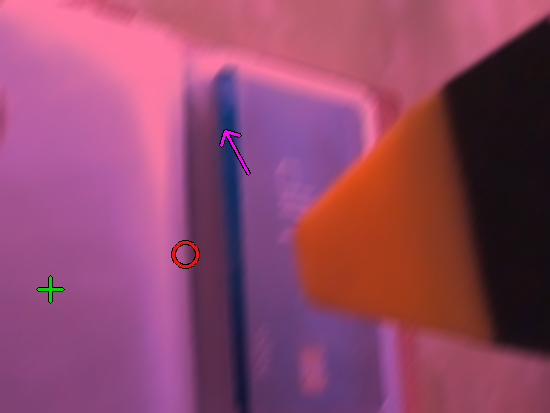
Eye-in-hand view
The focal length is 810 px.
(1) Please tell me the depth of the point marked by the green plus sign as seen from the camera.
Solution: 6.3 inches.
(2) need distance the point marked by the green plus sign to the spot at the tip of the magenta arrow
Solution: 2.5 inches.
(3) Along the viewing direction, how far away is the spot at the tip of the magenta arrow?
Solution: 7.9 inches.
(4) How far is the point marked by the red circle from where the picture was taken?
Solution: 7.4 inches.
